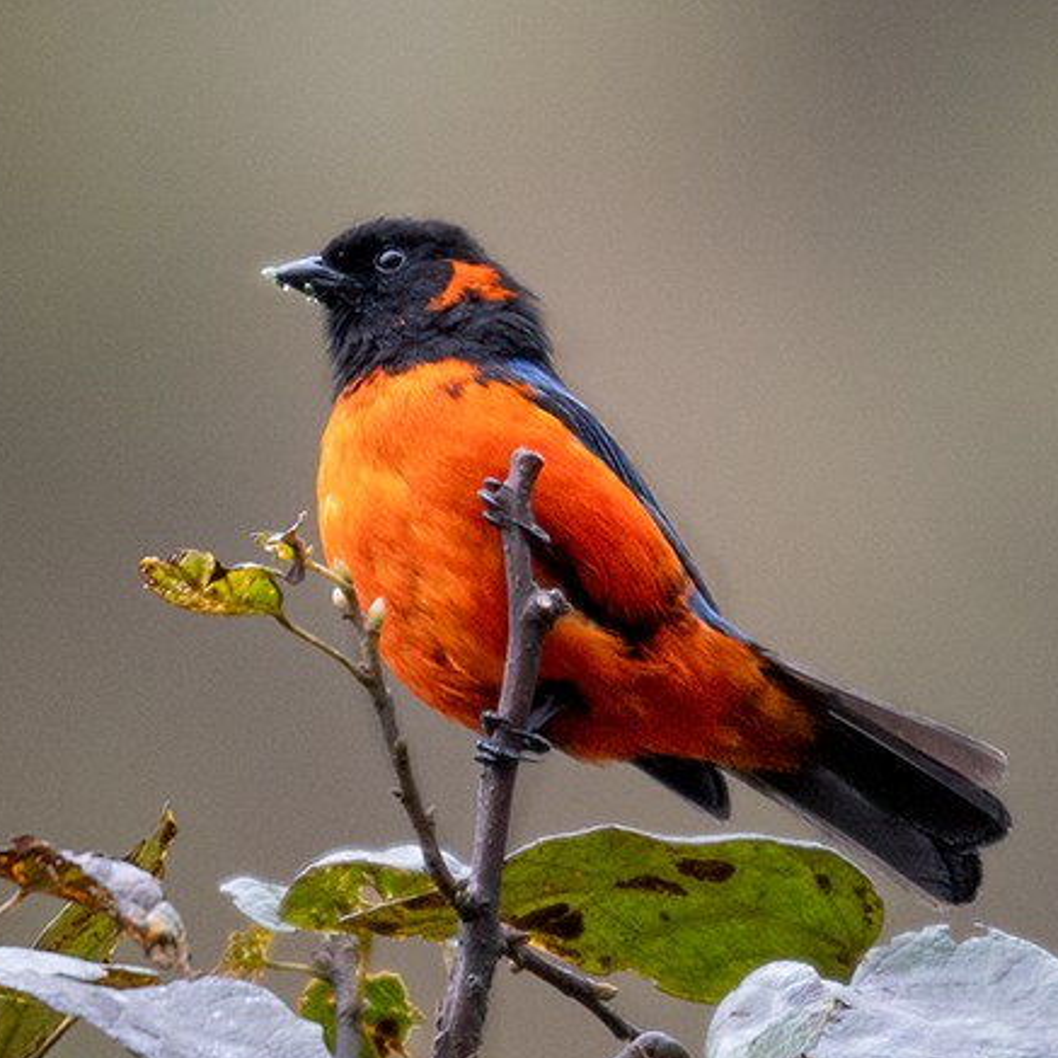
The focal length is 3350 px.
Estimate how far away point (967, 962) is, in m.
0.59
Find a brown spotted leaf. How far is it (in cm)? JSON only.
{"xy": [662, 909], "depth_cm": 67.3}
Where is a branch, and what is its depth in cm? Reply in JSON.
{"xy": [473, 938], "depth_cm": 60.3}
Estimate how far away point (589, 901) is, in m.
0.68
